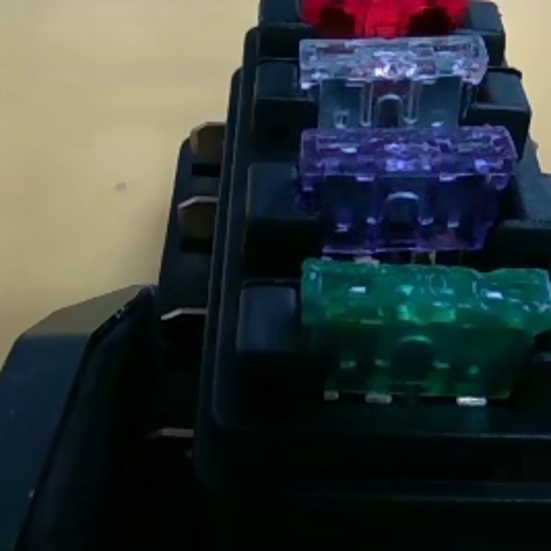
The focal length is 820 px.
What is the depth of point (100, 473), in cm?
7.1
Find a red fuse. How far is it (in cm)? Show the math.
Position in the image: (384, 1)
Edge pixels: (302, 5), (467, 5)
Span in the image = 467 - 302 = 165 px
Actual span ~ 2.1 cm
Distance = focal length * actual span / span in the image = 820 * 2.1 / 165 = 10.4 cm
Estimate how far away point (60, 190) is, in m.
0.123
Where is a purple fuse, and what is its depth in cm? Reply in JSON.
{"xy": [409, 176], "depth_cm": 7.5}
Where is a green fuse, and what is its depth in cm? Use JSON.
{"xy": [426, 320], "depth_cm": 6.5}
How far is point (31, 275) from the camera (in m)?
0.112
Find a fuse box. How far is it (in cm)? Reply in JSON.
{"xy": [405, 436], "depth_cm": 6.8}
